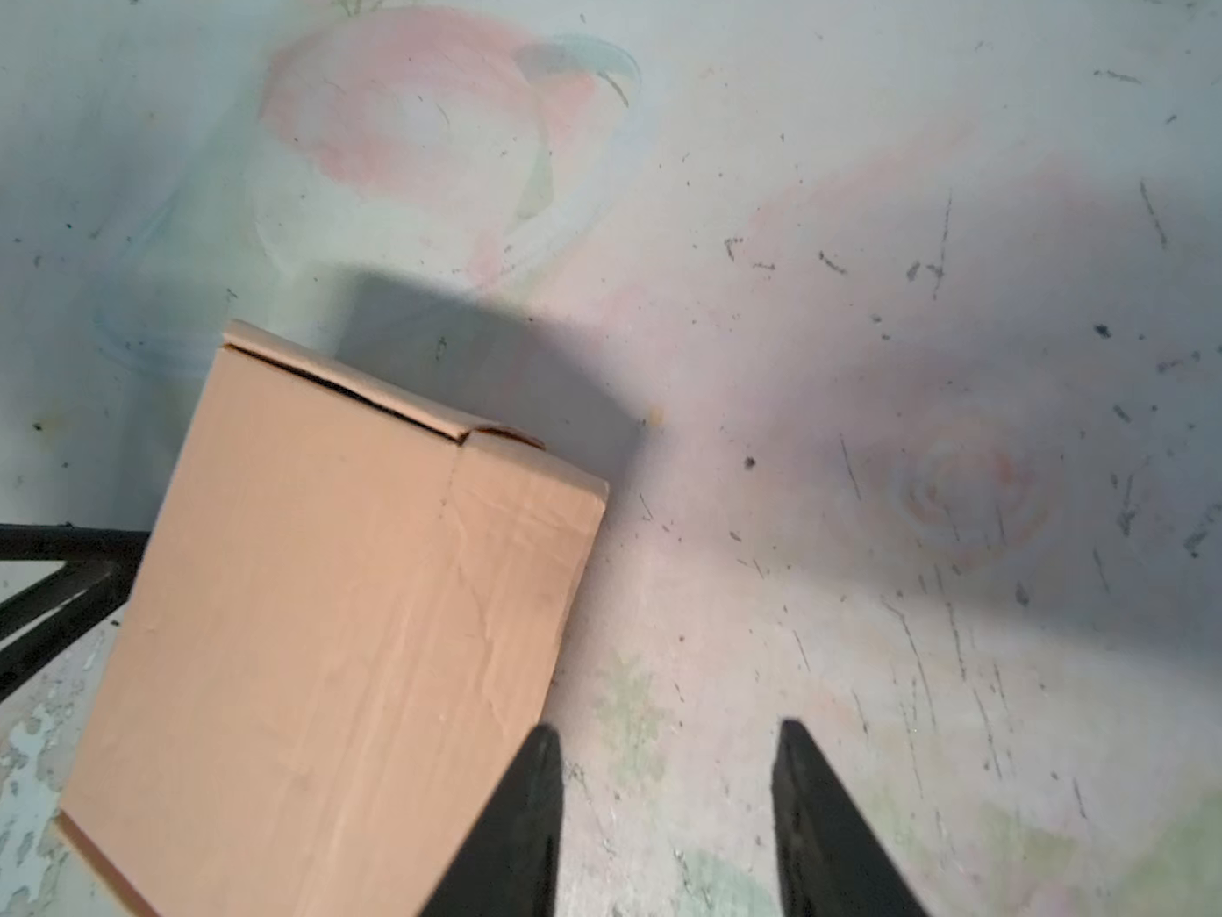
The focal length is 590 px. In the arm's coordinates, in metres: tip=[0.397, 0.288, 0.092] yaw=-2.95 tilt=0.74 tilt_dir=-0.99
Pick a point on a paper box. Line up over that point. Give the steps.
Paper box: at (324, 688)
Where the gripper would land: (743, 664)
Gap right in the picture: about -0.104 m
Gap up in the picture: about -0.003 m
Picture right, in the arm's axes = (cos(yaw), sin(yaw)) = (cos(-2.95), sin(-2.95)) = (-0.982, -0.190)
Picture up, in the arm's axes = (-sin(yaw), cos(yaw)) = (0.190, -0.982)
Move = gap right * picture right + gap up * picture up = -0.104 * (-0.982, -0.190) + (-0.003) * (0.190, -0.982) = (0.102, 0.023) m
Goal = tip + move = (0.397, 0.288) + (0.102, 0.023) = (0.499, 0.311) m
Length of the move = sqrt(0.102^2 + 0.023^2) = 0.105 m
Lined up before moving (within 0.02 m)? 0.105 >= 0.02, so no
